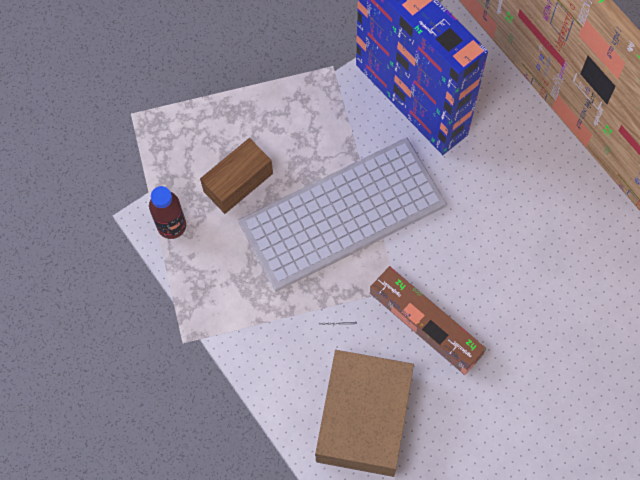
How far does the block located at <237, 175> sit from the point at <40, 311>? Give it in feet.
2.9 ft

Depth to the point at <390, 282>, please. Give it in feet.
6.2 ft

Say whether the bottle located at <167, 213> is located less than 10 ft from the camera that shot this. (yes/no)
yes

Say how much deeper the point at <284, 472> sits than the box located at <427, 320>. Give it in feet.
2.2 ft

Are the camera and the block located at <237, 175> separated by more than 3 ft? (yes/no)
yes

